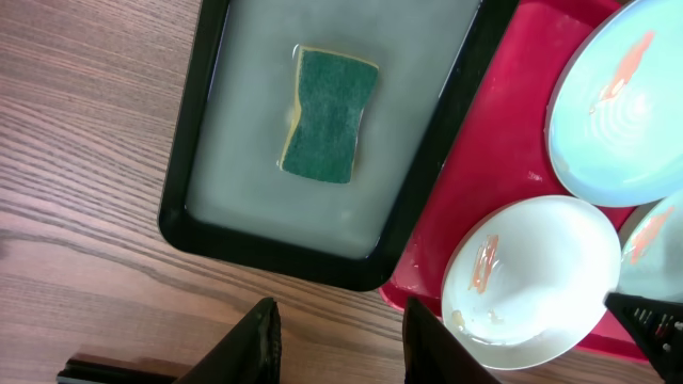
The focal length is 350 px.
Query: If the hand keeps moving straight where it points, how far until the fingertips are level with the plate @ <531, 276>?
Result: 8.1 in.
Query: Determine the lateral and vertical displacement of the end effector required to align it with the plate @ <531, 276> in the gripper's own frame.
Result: Right: 7.6 in, down: 6.2 in.
